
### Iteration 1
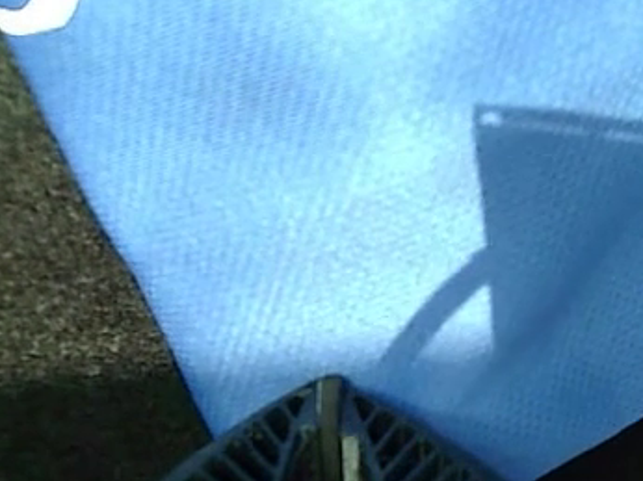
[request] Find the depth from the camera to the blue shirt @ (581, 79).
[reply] 124 millimetres
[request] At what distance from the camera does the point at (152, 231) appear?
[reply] 133 millimetres

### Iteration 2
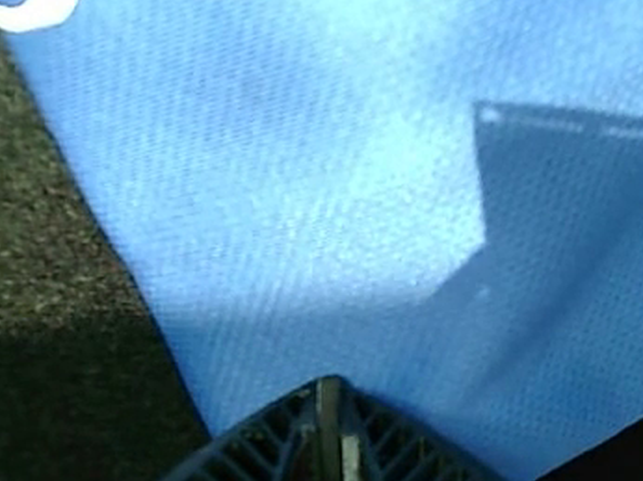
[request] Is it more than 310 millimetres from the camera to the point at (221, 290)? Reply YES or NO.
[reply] NO

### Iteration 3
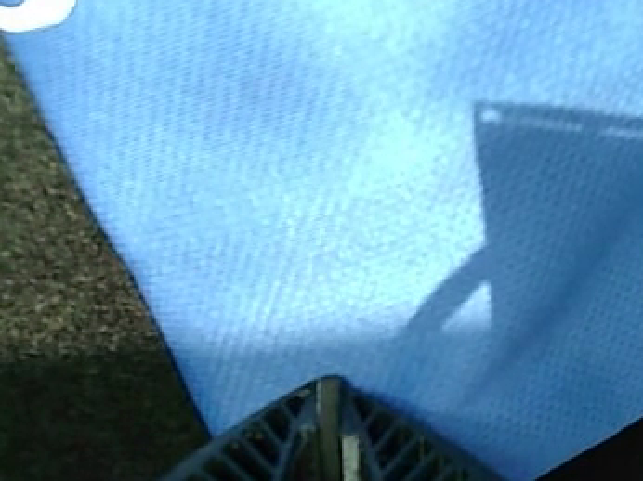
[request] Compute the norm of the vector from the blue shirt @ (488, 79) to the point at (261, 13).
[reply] 34 millimetres
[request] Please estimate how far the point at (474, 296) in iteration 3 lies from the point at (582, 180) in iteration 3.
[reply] 25 millimetres
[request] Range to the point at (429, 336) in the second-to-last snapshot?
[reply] 134 millimetres
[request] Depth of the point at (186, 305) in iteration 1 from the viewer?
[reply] 136 millimetres
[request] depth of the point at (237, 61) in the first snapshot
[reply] 125 millimetres
